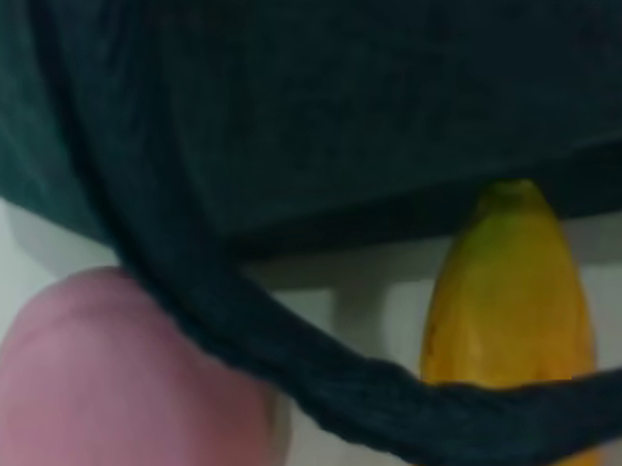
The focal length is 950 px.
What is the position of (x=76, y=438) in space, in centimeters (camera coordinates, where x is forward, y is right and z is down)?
(19.4, -4.8, 4.2)

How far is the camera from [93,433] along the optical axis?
19.4 centimetres

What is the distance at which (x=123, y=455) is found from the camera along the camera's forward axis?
194mm

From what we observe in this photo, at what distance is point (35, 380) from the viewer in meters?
0.20

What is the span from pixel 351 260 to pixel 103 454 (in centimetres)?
9.1

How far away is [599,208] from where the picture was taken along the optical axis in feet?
0.84

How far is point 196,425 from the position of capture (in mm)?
199

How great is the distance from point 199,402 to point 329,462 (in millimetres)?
51

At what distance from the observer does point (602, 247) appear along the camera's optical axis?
257mm

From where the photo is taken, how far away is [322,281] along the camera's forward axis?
0.26 metres

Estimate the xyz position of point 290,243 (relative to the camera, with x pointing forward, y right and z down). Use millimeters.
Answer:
(251, -5, 3)

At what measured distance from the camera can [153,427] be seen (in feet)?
0.64

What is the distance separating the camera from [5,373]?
0.670 ft

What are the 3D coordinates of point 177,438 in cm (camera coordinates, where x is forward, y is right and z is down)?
(19.7, -2.8, 4.3)
